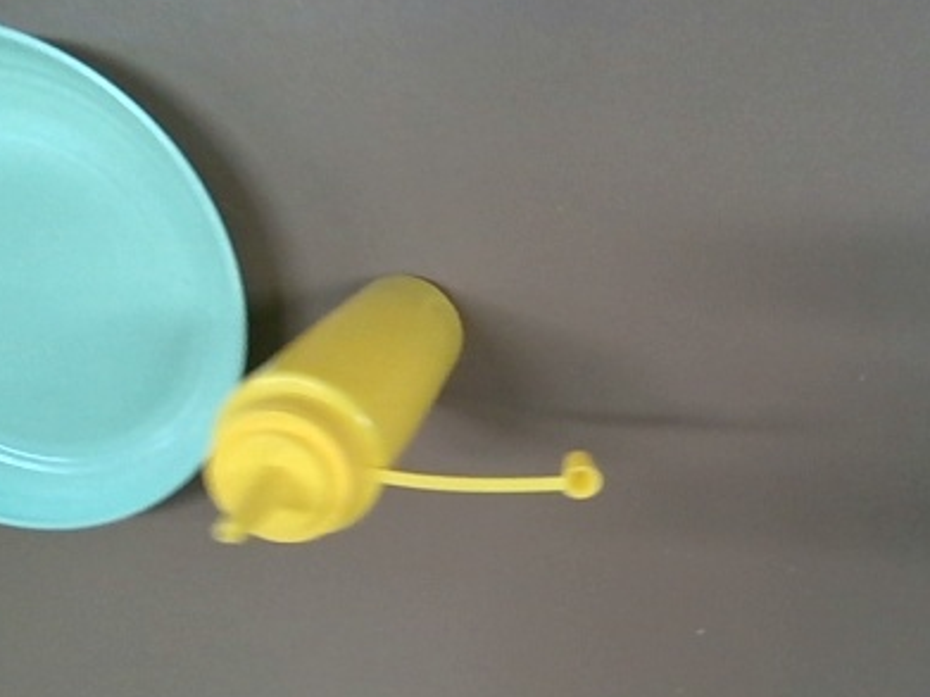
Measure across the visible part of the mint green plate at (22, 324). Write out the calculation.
True size ≈ 19.7 cm
Edge pixels: (19, 34), (19, 524)
Size in the image = 524 − 34 = 490 px
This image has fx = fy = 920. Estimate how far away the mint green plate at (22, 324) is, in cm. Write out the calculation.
Distance from the camera = focal length × true size ÷ size in the image = 920 × 19.7 ÷ 490 = 37.0 cm
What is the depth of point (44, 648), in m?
0.450
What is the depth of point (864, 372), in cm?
36.9
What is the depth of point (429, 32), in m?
0.331
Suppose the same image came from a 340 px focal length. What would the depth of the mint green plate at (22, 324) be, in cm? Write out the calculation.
Distance from the camera = focal length × true size ÷ size in the image = 340 × 19.7 ÷ 490 = 13.7 cm
